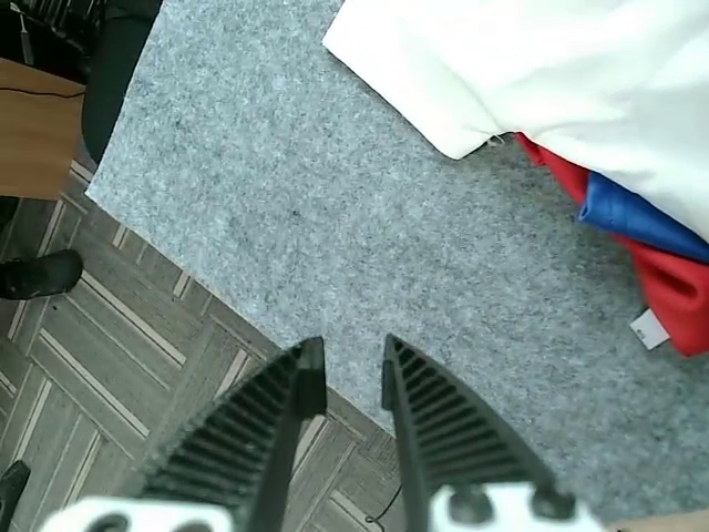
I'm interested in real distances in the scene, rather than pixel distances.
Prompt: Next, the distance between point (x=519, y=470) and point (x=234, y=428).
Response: 0.052 meters

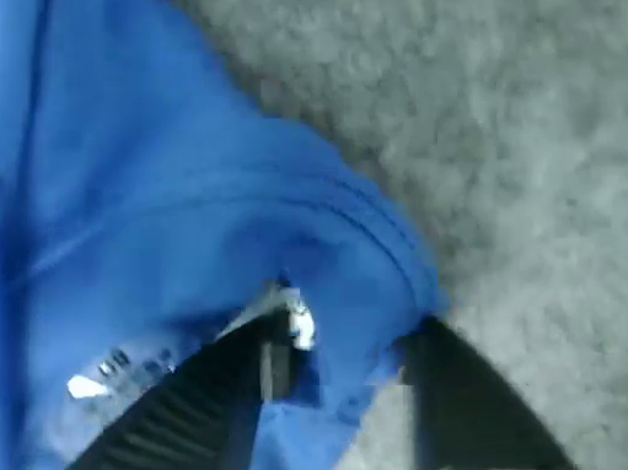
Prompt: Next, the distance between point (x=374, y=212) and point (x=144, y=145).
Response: 0.042 meters

